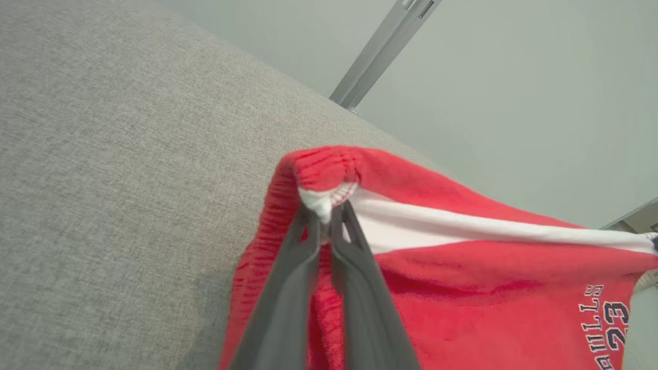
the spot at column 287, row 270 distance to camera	2.8 inches
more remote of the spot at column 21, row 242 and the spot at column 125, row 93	the spot at column 125, row 93
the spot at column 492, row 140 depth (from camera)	30.6 inches
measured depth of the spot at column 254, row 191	7.2 inches
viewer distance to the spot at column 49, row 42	6.5 inches
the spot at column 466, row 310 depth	6.7 inches
